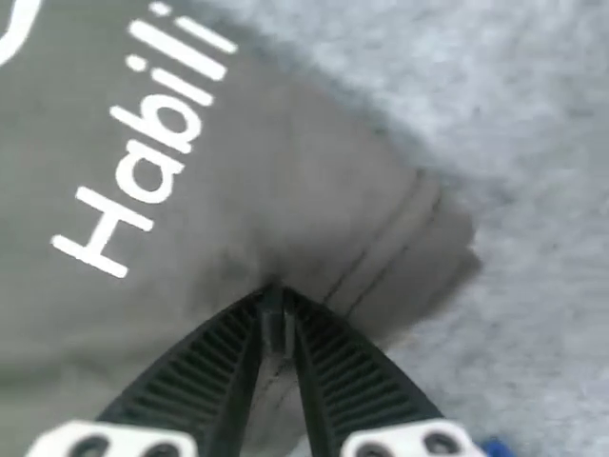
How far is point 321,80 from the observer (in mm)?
98

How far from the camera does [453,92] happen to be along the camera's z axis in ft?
0.328

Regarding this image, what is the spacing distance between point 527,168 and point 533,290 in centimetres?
3.6

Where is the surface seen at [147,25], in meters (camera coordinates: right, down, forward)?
(-0.036, -0.044, 0.093)

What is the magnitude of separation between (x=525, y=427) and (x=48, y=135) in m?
0.163

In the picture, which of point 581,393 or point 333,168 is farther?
point 581,393

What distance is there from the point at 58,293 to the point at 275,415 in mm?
71

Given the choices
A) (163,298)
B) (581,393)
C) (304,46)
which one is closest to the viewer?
(304,46)

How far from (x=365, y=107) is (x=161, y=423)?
0.257 ft

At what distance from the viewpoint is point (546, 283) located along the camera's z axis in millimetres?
120

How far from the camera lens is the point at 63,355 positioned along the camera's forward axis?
0.118 metres

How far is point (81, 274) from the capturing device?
11.3 cm

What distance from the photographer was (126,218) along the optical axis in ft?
0.365

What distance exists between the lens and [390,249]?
11.4 cm

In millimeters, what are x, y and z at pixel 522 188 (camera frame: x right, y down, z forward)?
(53, -10, 109)

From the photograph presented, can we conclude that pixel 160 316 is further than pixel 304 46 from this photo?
Yes

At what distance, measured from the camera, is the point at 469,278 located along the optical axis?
0.388ft
